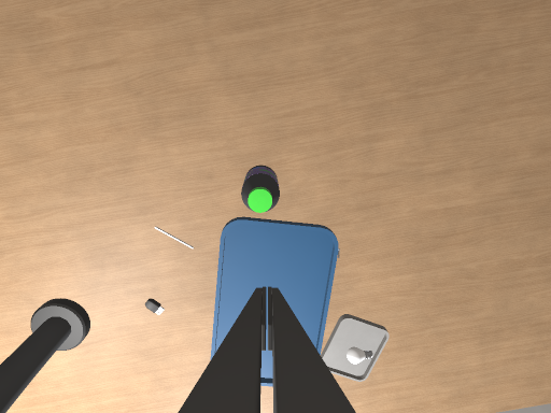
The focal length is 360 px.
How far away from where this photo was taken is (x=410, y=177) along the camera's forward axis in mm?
565

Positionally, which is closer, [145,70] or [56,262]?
[145,70]

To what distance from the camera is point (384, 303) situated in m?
0.621

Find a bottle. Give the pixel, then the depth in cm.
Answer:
(260,189), 43.4 cm

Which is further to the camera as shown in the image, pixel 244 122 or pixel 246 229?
pixel 246 229

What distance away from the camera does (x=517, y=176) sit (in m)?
0.569

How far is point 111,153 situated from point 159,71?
143 millimetres

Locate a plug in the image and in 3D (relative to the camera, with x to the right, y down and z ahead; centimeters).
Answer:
(154, 307), at (-20.3, 16.9, 59.9)

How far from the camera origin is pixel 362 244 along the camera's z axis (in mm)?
592

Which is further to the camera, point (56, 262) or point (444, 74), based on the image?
point (56, 262)

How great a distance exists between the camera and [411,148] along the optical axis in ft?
1.814

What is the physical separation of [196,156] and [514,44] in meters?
0.496

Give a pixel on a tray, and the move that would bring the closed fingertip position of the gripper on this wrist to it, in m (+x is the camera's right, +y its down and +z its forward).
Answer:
[279,265], offset (0.010, 0.059, 0.442)

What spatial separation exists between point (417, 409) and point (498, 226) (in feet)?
1.245

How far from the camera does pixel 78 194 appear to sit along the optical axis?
1.825 ft

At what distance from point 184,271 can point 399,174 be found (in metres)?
0.384

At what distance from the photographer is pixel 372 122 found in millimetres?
541

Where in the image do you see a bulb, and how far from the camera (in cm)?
(358, 355), 61.5 cm

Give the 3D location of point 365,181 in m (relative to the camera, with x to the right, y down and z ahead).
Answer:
(0.142, -0.040, 0.564)

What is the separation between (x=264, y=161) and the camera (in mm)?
552

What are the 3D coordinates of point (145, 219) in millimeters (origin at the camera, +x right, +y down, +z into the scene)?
(-207, 21, 570)
